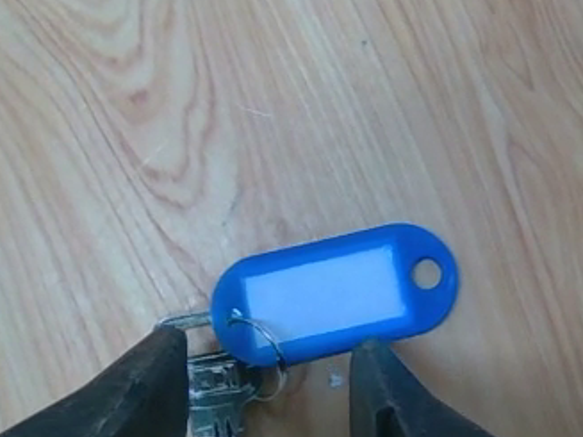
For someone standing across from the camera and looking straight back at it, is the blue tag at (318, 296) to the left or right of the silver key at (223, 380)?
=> Left
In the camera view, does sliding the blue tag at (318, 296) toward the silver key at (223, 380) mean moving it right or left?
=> Left
